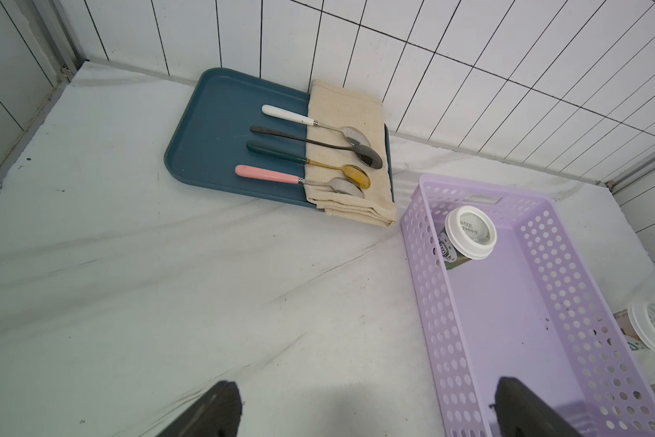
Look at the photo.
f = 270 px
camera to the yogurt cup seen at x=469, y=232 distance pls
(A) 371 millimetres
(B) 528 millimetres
(A) 371 millimetres
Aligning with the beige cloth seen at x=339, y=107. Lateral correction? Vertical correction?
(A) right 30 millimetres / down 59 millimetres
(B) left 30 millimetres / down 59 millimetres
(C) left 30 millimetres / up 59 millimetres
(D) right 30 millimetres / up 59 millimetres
(C) left 30 millimetres / up 59 millimetres
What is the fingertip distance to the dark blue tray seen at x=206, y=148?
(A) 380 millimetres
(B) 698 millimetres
(A) 380 millimetres
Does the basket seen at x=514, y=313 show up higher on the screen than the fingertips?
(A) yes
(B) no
(A) yes
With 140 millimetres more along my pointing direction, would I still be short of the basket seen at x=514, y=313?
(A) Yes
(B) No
(A) Yes
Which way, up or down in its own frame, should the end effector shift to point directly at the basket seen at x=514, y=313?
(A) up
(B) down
(B) down
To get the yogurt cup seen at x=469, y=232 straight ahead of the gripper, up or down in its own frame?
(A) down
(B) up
(A) down
